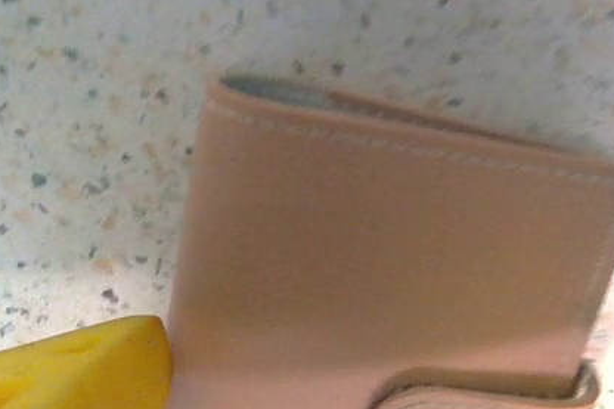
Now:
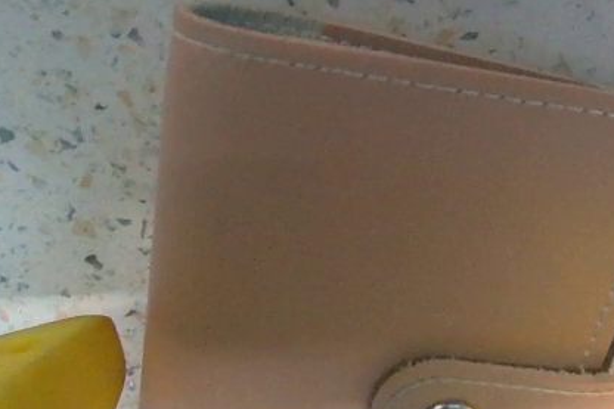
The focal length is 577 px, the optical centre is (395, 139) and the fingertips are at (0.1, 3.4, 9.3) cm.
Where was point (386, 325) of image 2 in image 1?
[379, 355]
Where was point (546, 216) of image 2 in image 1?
[519, 260]
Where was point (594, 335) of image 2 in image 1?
[561, 366]
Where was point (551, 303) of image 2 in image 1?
[522, 334]
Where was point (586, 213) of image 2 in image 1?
[553, 258]
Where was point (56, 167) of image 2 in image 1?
[82, 210]
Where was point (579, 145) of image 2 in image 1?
[546, 201]
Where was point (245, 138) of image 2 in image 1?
[264, 191]
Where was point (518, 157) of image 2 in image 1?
[495, 210]
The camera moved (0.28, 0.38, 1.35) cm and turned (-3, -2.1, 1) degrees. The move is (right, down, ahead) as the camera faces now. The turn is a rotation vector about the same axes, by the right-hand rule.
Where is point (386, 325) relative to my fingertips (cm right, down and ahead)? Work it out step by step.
In image 1: (379, 355)
Lens distortion: small
Without the rotation = (379, 355) rotated by (3, 2.1, -1) degrees = (404, 321)
Shift in x = 404 - 386 = 18 px
Pixels from centre = 404 - 395 = 9 px
Depth = (focal length · move right - pixels from centre · move ahead) / shift = (577 · 0.28 - 9 · 1.35) / 18 = (161.56 - 12.15) / 18 = 149.41 / 18 = 8.3 cm
Right of the camera = (x - centre x) · depth / focal length = (386 - 395) · 8.3 / 577 = -0.1 cm
Down from the camera = (y - centre y) · depth / focal length = (325 - 139) · 8.3 / 577 = 2.7 cm
Offset = (right, down, depth) - fingertips = (-0.1, 2.7, 8.3) - (0.1, 3.4, 9.3) = (-0.2, -0.7, -1.0) cm
Between the fingers? maybe
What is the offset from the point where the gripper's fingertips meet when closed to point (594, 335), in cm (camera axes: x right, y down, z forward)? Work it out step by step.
In image 1: (561, 366)
Lens distortion: small, but the parallax is too slight for a reliable depth
Estimated depth ≈ 8.8 cm
Right of the camera = (x - centre x) · depth / focal length = (594 - 395) · 8.8 / 577 = 3.0 cm
Down from the camera = (y - centre y) · depth / focal length = (335 - 139) · 8.8 / 577 = 3.0 cm
Offset = (right, down, depth) - fingertips = (3.0, 3.0, 8.8) - (0.1, 3.4, 9.3) = (2.9, -0.4, -0.5) cm
Between the fingers? maybe
